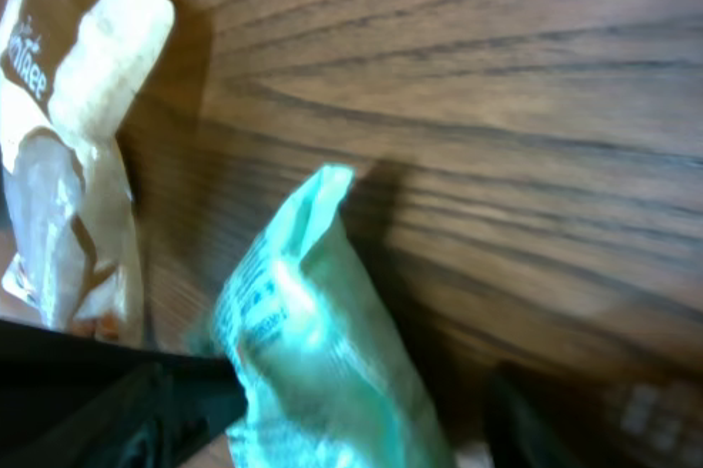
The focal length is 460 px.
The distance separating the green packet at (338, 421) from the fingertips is 1 cm.
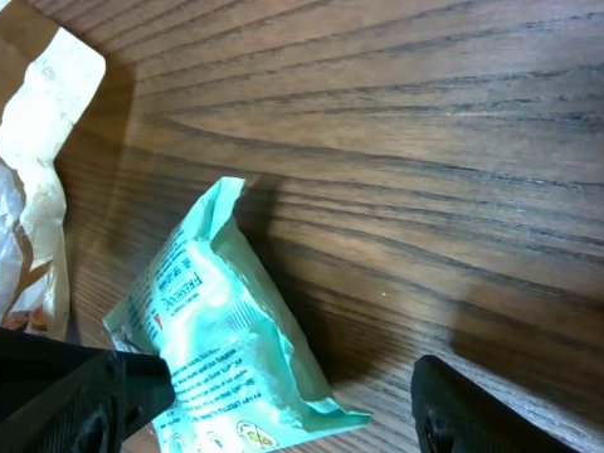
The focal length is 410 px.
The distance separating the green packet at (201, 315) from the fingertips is 4 cm.
